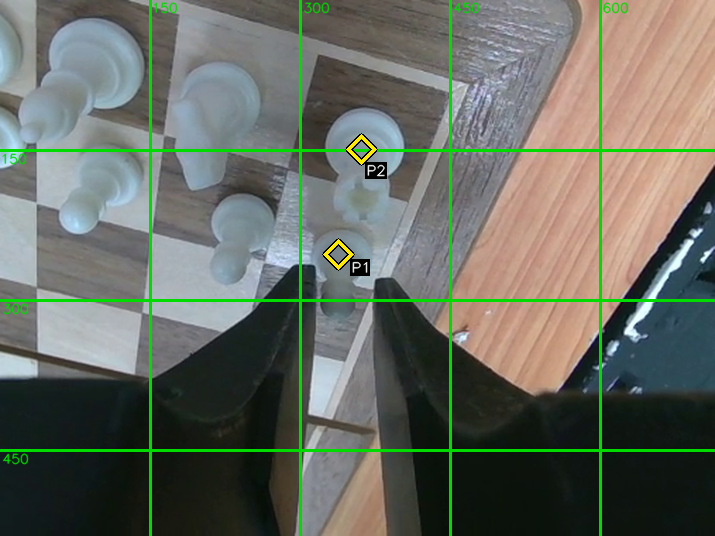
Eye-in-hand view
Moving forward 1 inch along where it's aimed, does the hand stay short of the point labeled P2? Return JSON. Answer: {"value": false}
